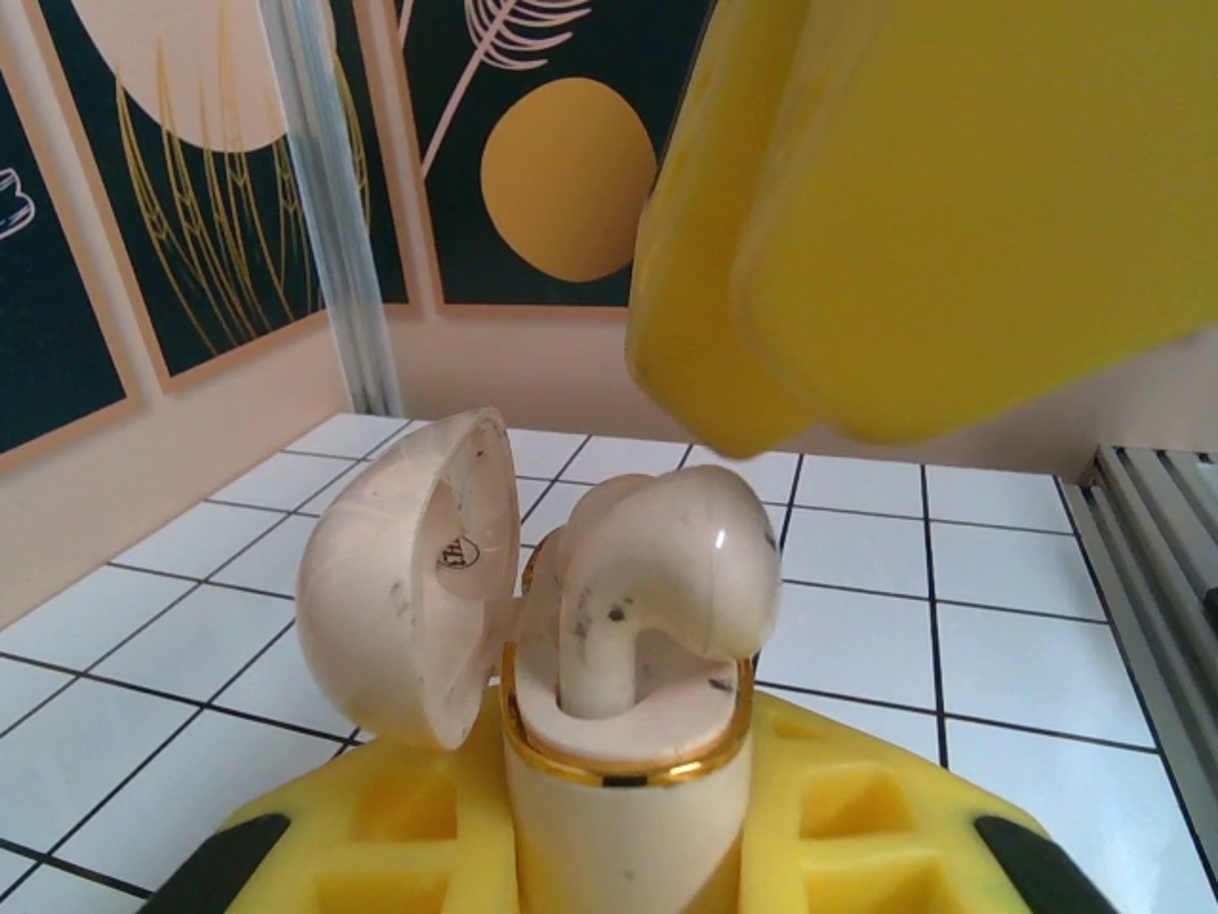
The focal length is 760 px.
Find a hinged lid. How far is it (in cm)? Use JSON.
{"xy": [408, 566], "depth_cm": 5.6}
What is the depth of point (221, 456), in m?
0.69
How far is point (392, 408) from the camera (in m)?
0.86
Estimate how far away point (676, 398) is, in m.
0.07
